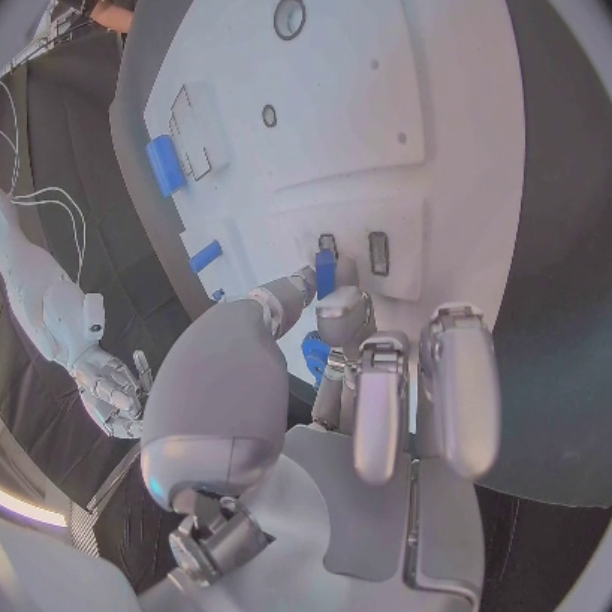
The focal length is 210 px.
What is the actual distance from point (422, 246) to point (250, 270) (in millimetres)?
179

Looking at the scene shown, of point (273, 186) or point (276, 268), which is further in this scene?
point (276, 268)

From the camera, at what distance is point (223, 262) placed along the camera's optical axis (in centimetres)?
23.9

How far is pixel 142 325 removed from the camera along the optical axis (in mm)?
901

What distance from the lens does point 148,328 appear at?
0.93 meters

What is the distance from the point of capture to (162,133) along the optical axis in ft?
0.63

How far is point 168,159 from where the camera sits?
18.9cm

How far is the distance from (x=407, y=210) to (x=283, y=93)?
0.09 m

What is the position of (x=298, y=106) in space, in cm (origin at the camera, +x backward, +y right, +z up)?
(-9.7, -0.4, 9.2)

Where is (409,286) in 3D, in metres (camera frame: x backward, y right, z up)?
(-0.115, 0.063, 0.010)

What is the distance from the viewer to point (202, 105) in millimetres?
125

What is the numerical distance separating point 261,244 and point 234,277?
7.2 centimetres

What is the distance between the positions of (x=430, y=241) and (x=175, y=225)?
0.40m

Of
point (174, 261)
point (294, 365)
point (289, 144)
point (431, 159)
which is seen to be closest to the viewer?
point (431, 159)

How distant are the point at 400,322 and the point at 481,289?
0.06 metres

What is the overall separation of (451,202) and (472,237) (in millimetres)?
18

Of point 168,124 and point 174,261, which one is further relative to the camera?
point 174,261

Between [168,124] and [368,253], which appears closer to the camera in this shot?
[368,253]

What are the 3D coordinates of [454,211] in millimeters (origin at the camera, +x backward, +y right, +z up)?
(-82, 74, 38)

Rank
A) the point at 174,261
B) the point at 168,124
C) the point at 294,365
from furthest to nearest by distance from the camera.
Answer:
1. the point at 174,261
2. the point at 294,365
3. the point at 168,124

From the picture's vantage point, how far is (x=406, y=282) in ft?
0.38

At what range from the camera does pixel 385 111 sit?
75 mm

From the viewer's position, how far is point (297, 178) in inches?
4.85
